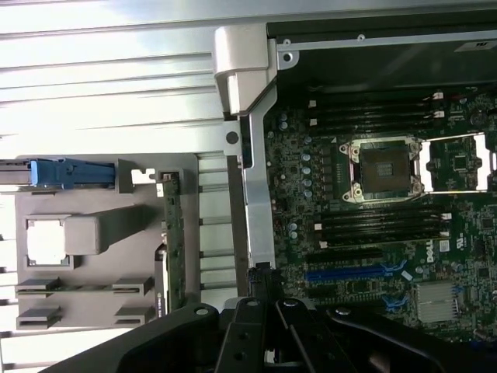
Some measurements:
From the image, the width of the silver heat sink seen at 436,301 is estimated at 1.8 inches.
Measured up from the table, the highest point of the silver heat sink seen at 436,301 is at 0.8 inches.
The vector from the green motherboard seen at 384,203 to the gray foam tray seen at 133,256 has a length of 11.9 inches.
